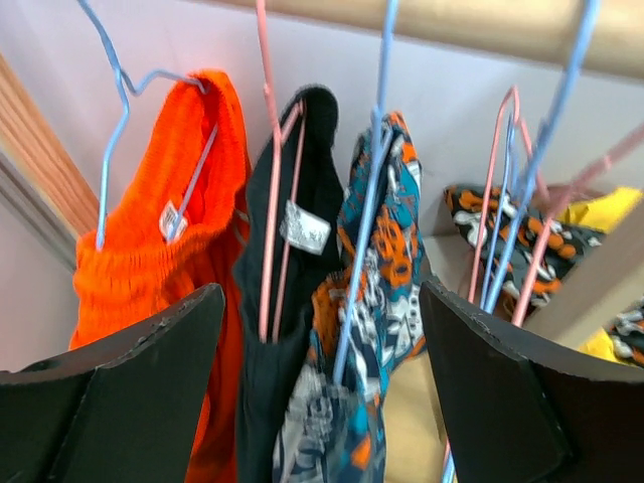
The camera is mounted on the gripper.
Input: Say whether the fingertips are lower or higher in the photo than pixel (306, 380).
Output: higher
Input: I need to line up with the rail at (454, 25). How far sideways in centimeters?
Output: right: 5.5 cm
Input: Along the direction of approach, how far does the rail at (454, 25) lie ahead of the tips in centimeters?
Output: 8.3 cm
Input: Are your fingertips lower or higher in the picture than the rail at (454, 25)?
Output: lower
